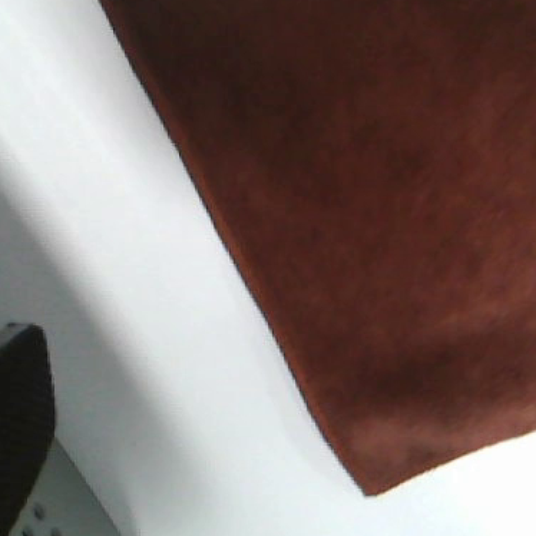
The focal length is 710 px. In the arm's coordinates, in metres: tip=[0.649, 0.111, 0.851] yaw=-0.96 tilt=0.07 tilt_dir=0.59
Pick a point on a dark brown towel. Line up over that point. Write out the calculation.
Dark brown towel: pixel (476, 111)
Spot straight below the gripper: (321, 171)
Error right in the image ≈ 0.051 m
Error up in the image ≈ 0.023 m
Image right, in the arm's axes = (cos(yaw), sin(yaw)) = (cos(-0.96), sin(-0.96)) = (0.574, -0.819)
Image up, in the arm's axes = (-sin(yaw), cos(yaw)) = (0.819, 0.574)
Move = error right * image right + error up * image up = 0.051 * (0.574, -0.819) + 0.023 * (0.819, 0.574) = (0.048, -0.029) m
Target = tip + move = (0.649, 0.111) + (0.048, -0.029) = (0.697, 0.082) m
Distance to move = sqrt(0.048^2 + (-0.029)^2) = 0.056 m
Already lined up (within 0.02 m)? 0.056 >= 0.02, so no
